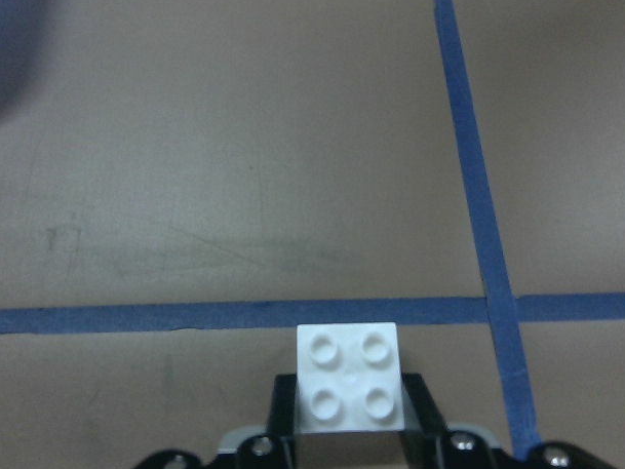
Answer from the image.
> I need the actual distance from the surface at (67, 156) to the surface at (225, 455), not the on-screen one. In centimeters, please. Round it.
Best guess: 15 cm.
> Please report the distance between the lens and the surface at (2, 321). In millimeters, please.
It's about 175 mm away.
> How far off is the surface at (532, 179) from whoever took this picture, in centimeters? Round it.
19 cm from the camera.
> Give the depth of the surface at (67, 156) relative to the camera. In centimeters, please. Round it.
Somewhere near 20 cm.
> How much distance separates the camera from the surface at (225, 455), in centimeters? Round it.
Around 11 cm.
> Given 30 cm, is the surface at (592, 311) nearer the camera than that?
Yes.
